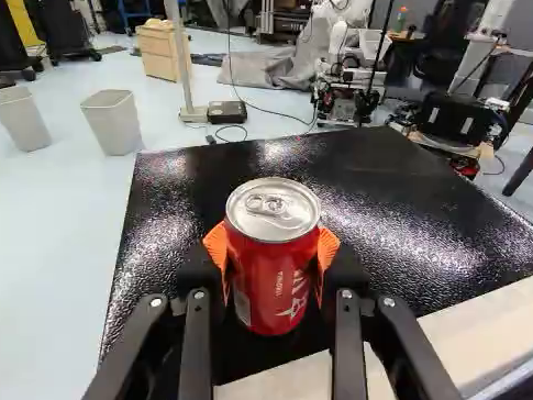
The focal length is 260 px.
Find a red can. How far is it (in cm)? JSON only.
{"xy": [271, 281], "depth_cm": 16.6}
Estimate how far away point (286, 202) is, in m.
0.175
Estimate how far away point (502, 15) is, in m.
1.296
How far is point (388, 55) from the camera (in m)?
2.499
